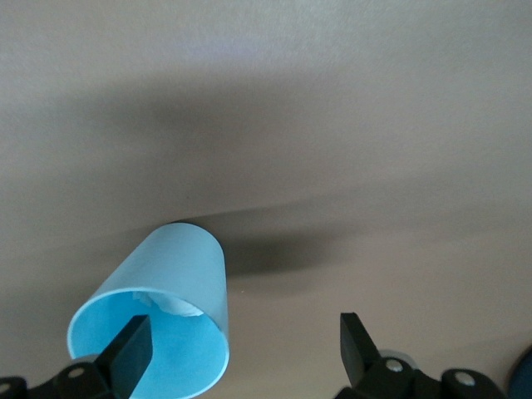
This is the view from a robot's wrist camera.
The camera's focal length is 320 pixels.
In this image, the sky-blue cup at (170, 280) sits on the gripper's left.
